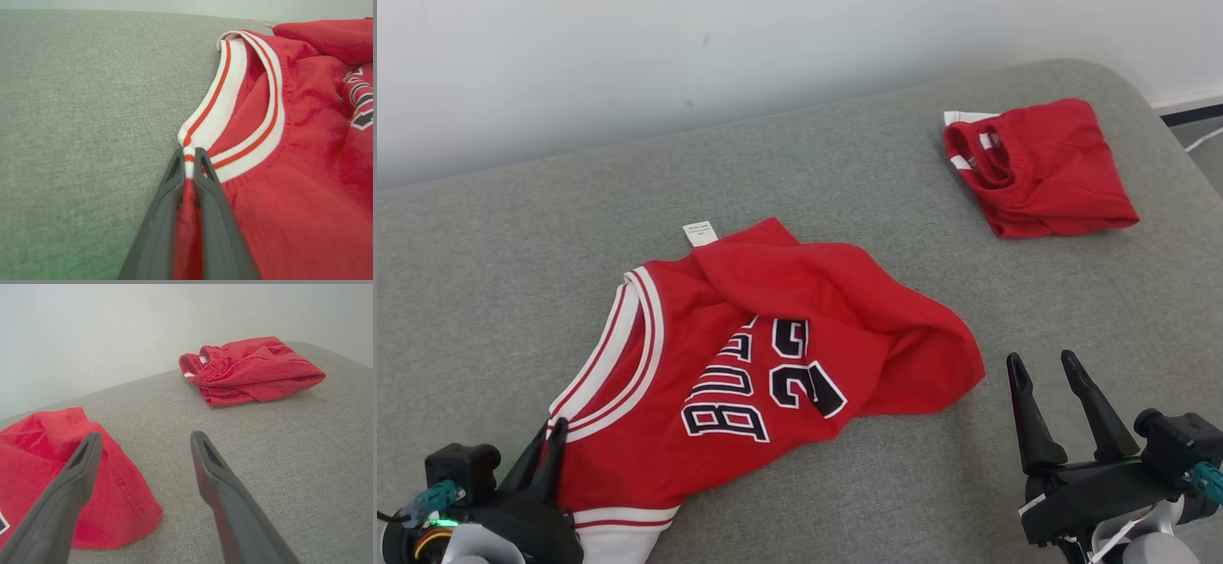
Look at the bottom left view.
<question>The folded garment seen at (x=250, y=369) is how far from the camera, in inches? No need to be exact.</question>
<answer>10 inches</answer>
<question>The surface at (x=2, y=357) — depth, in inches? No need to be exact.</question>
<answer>18 inches</answer>
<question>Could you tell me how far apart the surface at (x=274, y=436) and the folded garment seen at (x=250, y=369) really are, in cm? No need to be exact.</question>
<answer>8 centimetres</answer>
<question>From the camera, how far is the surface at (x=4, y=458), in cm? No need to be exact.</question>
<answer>17 centimetres</answer>
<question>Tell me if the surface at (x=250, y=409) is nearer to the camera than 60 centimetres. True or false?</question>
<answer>true</answer>
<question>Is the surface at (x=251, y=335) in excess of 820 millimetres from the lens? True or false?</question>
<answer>false</answer>
